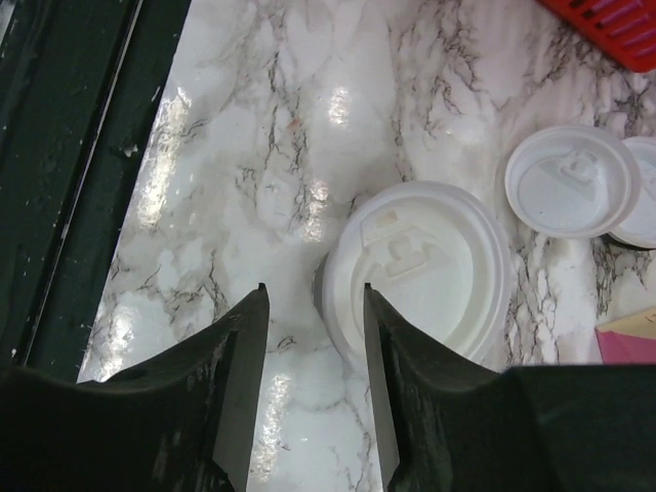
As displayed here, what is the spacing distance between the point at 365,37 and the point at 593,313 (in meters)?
0.29

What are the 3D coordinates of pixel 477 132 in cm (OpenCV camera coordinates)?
(11.8, -9.3, 32.5)

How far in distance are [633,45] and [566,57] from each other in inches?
2.08

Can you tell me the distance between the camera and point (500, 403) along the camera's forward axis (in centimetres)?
3.7

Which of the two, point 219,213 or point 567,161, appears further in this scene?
point 567,161

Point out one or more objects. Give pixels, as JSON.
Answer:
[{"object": "lidded cup", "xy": [425, 267]}]

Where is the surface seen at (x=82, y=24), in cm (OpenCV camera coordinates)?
(-16.6, -15.0, 26.6)

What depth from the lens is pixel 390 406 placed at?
0.273ft

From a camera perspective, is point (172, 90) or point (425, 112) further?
point (425, 112)

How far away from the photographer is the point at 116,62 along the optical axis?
27.1 cm

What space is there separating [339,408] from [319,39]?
27.2 centimetres

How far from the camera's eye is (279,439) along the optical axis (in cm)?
27.3

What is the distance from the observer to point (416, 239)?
0.19m

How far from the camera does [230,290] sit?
274mm

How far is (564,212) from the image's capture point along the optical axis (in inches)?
12.25

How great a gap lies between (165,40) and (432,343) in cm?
28.6

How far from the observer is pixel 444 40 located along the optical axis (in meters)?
0.33

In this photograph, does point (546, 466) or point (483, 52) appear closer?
point (546, 466)
